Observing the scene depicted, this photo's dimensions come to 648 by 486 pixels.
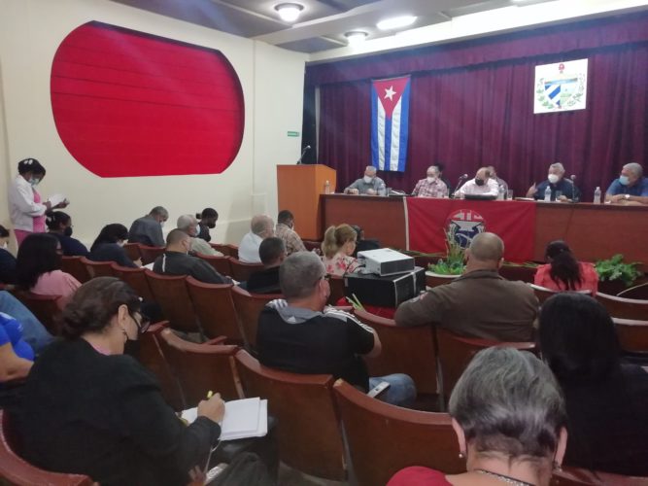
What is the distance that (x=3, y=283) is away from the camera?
319cm

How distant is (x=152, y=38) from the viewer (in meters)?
6.52

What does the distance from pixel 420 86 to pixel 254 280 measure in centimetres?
623

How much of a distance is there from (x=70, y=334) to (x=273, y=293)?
1657 mm

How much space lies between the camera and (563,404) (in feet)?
2.78

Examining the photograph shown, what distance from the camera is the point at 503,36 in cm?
704

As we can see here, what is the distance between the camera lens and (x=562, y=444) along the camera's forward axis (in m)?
0.84

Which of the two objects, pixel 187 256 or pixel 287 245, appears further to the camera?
pixel 287 245

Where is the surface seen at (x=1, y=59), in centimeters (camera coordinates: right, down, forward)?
(-330, -187, 504)

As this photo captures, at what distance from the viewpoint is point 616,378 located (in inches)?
49.6

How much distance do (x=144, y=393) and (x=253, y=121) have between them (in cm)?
713

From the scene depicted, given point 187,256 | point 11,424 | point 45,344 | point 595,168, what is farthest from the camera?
point 595,168

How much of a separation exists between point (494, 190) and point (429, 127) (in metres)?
2.20

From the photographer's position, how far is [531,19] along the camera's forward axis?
21.4ft

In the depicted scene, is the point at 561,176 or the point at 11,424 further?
the point at 561,176

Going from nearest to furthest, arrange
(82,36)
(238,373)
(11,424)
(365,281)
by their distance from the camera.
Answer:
(11,424) < (238,373) < (365,281) < (82,36)

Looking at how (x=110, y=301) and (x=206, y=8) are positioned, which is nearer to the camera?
(x=110, y=301)

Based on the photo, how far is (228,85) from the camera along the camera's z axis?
25.0 ft

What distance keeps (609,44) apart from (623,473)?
6.47m

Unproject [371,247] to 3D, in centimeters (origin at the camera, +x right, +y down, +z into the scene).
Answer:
(42, 4, 434)

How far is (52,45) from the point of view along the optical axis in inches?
215

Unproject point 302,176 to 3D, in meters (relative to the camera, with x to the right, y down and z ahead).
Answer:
(-0.31, -0.95, 7.05)

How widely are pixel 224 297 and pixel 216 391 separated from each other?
103 centimetres
